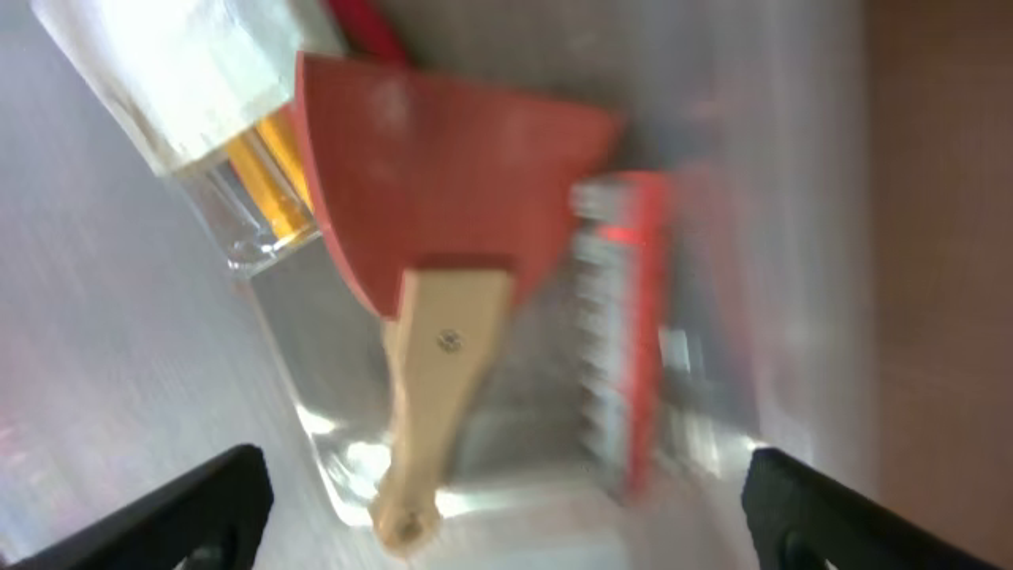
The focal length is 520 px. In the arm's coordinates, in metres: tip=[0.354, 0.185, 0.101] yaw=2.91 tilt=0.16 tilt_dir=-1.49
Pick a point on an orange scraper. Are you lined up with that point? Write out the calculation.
Orange scraper: at (445, 157)
Where the gripper would land: (515, 314)
Error right in the picture ≈ -0.020 m
Error up in the picture ≈ 0.054 m
Picture right, in the arm's axes = (cos(yaw), sin(yaw)) = (cos(2.91), sin(2.91)) = (-0.973, 0.230)
Picture up, in the arm's axes = (-sin(yaw), cos(yaw)) = (-0.230, -0.973)
Move = error right × picture right + error up × picture up = -0.020 × (-0.973, 0.230) + 0.054 × (-0.230, -0.973) = (0.007, -0.057) m
Goal = tip + move = (0.354, 0.185) + (0.007, -0.057) = (0.361, 0.128) m
Distance to move = √(0.007² + (-0.057)²) = 0.057 m
Lined up (within 0.02 m)? 0.057 ≥ 0.02, so no
